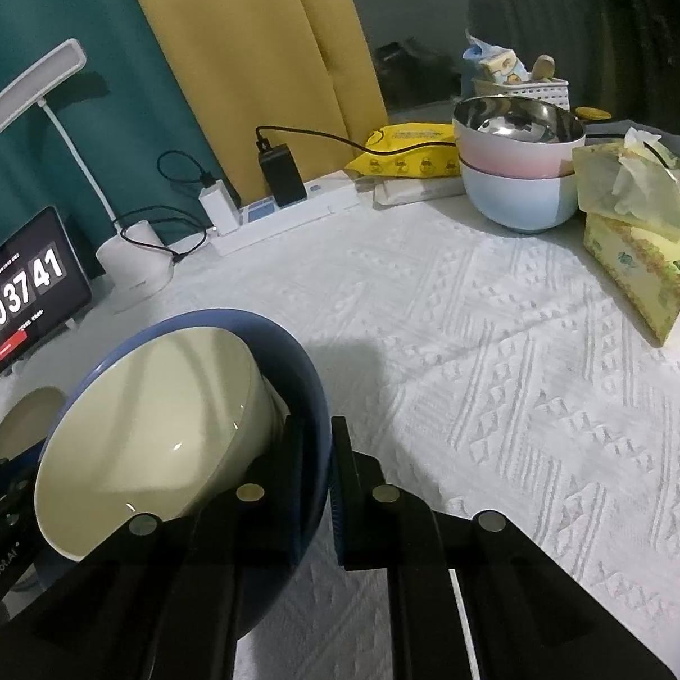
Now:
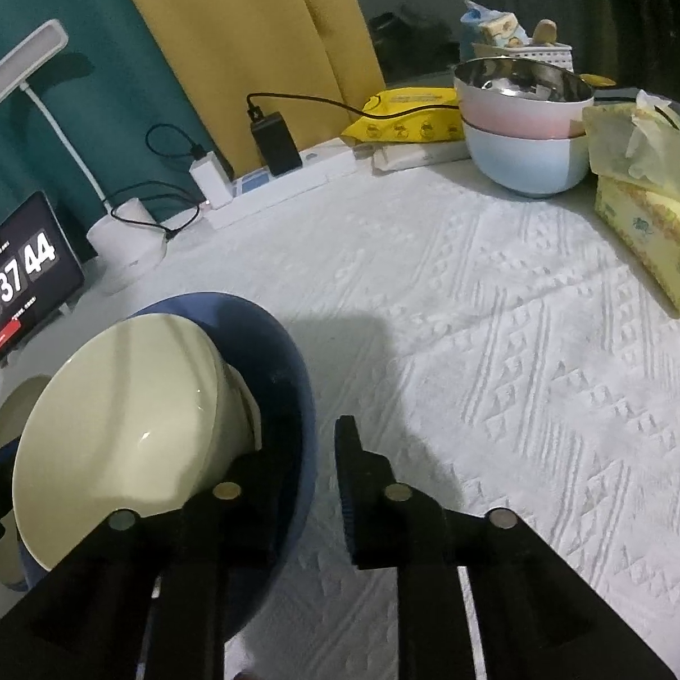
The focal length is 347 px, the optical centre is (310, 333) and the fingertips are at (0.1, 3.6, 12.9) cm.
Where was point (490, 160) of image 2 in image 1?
[484, 198]
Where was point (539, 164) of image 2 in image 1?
[530, 202]
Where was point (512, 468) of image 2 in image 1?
[493, 489]
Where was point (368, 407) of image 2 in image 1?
[361, 432]
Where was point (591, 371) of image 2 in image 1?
[571, 399]
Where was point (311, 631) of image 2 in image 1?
[301, 639]
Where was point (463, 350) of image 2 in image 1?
[452, 379]
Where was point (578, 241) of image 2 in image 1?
[565, 276]
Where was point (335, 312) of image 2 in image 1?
[333, 342]
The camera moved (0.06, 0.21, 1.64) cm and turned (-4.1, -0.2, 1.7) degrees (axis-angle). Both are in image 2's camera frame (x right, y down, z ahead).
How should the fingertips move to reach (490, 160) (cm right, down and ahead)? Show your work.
Same point in image 1: (484, 198)
Lens distortion: too large to triangulate
Depth: about 21.8 cm
Right of the camera: about 14.0 cm
Down from the camera: about -13.4 cm
Offset = (right, down, depth) - fingertips = (14.0, -13.4, 21.8) - (0.1, 3.6, 12.9) = (13.9, -17.0, 8.9) cm
Between the fingers? no
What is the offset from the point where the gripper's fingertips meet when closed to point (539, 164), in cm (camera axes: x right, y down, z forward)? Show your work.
Same point in image 1: (530, 202)
Lens distortion: too large to triangulate
Depth: about 18.6 cm
Right of the camera: about 16.4 cm
Down from the camera: about -12.1 cm
Offset = (right, down, depth) - fingertips = (16.4, -12.1, 18.6) - (0.1, 3.6, 12.9) = (16.3, -15.7, 5.7) cm
Between the fingers? no
